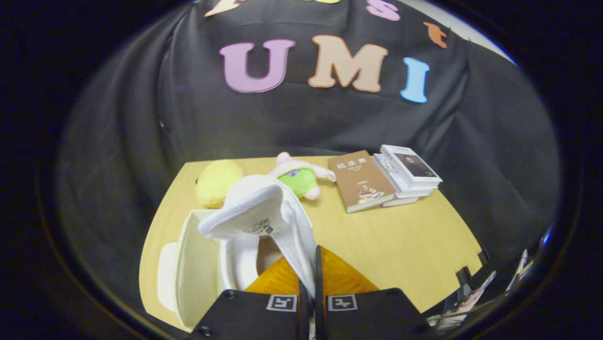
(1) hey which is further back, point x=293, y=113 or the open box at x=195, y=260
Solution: Point x=293, y=113
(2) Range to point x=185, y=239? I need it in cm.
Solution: Around 23.5cm
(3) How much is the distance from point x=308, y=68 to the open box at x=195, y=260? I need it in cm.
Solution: Around 83.8cm
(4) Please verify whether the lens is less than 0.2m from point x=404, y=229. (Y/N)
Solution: N
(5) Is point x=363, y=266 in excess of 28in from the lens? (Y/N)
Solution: N
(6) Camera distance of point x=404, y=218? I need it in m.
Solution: Around 0.493m
